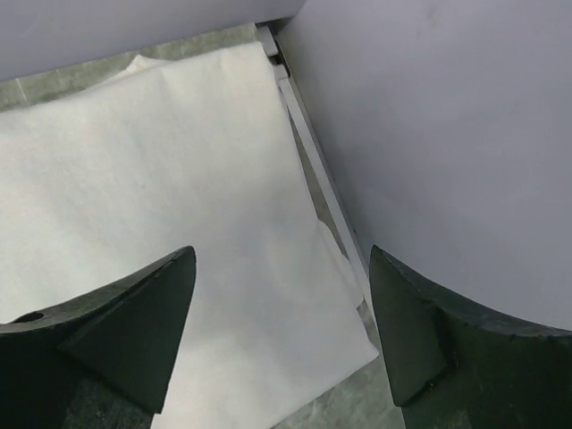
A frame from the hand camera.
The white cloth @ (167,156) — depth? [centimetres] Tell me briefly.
Maybe 21.0 cm.
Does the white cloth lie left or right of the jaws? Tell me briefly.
The white cloth? left.
